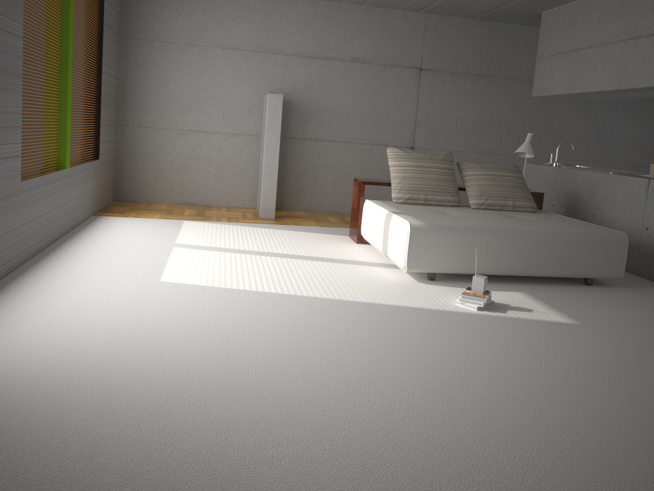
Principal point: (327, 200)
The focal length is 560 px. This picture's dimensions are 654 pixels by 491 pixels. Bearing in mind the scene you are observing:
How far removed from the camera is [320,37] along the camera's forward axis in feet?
27.6

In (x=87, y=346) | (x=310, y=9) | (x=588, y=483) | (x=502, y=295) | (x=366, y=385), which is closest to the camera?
(x=588, y=483)

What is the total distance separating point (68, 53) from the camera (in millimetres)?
5418

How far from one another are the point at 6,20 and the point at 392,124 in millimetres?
5870

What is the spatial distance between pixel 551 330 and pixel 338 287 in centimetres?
161

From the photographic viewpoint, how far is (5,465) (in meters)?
1.95

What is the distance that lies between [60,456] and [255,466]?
0.70 metres

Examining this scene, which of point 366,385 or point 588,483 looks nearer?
point 588,483

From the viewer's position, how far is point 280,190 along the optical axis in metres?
8.59

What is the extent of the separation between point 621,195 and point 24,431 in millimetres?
6072

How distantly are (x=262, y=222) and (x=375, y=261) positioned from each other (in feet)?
7.14

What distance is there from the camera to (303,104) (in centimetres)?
848

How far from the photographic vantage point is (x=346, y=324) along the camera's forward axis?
12.0ft

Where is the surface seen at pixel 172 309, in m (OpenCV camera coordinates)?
(-1.01, 0.71, 3.69)

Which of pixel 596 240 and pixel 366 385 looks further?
pixel 596 240

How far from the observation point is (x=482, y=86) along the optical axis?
8947mm

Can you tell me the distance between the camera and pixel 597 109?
9.36 meters

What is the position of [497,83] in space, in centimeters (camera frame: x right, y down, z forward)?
(271, -186, 898)

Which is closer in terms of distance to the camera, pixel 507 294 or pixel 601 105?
pixel 507 294

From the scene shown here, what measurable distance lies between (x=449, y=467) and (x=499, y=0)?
675cm

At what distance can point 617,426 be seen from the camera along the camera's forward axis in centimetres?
258

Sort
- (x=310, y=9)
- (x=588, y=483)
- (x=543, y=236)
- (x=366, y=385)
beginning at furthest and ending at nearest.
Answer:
(x=310, y=9), (x=543, y=236), (x=366, y=385), (x=588, y=483)

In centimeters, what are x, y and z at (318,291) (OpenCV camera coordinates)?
(-7, 71, 438)
